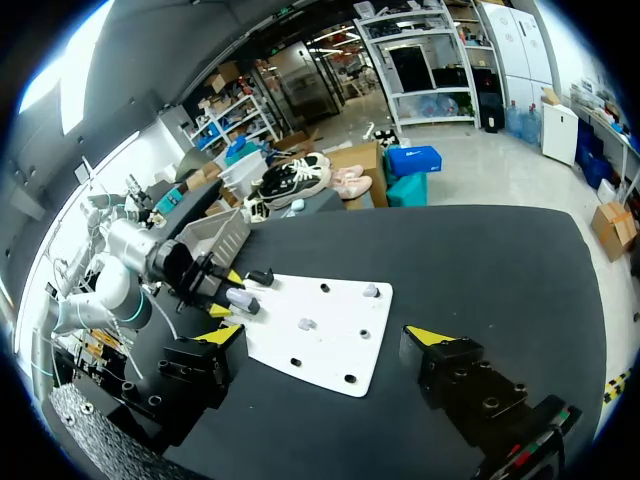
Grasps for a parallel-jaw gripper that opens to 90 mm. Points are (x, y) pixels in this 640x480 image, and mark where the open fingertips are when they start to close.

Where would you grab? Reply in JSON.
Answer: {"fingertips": [[298, 329], [322, 326]]}

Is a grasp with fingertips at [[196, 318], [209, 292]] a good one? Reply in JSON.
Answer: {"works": true}

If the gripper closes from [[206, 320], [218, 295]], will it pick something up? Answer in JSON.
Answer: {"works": true}

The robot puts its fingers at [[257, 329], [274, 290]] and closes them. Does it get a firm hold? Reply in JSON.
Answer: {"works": false, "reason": "misses"}

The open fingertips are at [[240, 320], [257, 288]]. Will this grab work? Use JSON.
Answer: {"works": true}

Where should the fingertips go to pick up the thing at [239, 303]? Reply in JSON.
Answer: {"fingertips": [[240, 315], [253, 291]]}

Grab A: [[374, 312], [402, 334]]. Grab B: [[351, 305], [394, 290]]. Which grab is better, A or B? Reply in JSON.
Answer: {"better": "B", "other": "misses"}

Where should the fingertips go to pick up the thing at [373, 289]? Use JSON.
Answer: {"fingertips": [[358, 290], [390, 305]]}

